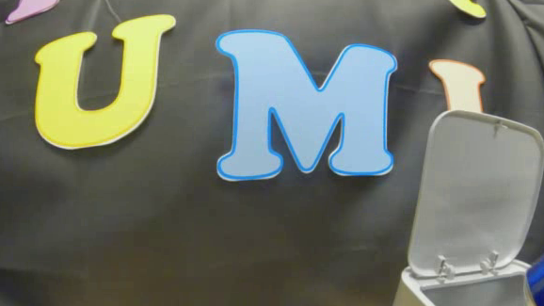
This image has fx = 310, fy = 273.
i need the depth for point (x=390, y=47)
773 mm
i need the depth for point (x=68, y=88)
644 mm
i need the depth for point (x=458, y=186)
348 mm
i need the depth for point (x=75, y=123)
638 mm
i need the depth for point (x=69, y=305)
598 mm
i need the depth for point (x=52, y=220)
613 mm
